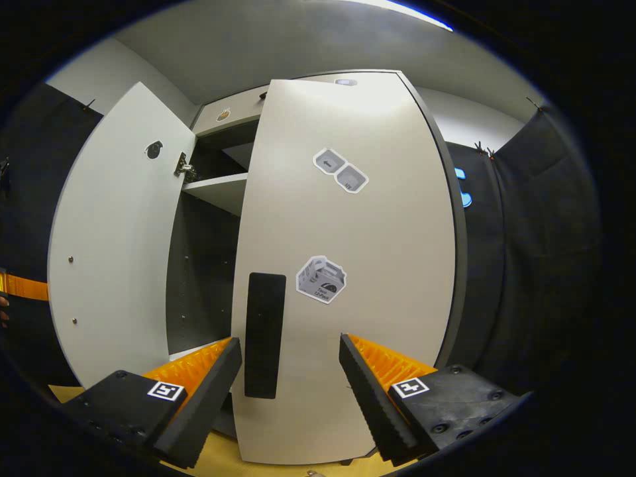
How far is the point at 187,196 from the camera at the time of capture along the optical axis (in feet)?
1.360

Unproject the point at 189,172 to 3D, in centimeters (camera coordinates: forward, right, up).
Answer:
(39.8, -28.8, 17.8)

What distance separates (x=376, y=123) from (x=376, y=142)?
37 mm

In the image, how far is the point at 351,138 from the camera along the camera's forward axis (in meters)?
0.204

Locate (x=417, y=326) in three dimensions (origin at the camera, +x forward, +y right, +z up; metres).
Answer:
(0.163, 0.095, -0.089)

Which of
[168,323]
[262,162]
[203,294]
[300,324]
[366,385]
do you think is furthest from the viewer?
[203,294]

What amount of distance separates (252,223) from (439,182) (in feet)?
0.652

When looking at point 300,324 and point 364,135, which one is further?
point 364,135

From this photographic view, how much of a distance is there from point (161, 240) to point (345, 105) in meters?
0.422

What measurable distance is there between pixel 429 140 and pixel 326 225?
0.180m

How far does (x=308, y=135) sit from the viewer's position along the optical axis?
0.669 feet

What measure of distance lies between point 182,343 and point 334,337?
1.418 ft

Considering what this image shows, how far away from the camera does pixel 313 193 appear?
0.628ft

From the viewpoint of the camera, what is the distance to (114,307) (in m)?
0.215

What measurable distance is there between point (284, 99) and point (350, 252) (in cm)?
23.3

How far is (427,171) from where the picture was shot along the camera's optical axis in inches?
7.66

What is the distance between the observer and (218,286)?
52.6 cm

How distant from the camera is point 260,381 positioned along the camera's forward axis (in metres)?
0.144

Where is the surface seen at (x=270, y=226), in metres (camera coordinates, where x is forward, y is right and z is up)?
(0.185, -0.042, 0.013)

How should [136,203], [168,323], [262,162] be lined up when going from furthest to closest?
[168,323], [136,203], [262,162]

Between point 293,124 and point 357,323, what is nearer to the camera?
point 357,323

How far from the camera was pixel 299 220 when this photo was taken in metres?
0.186
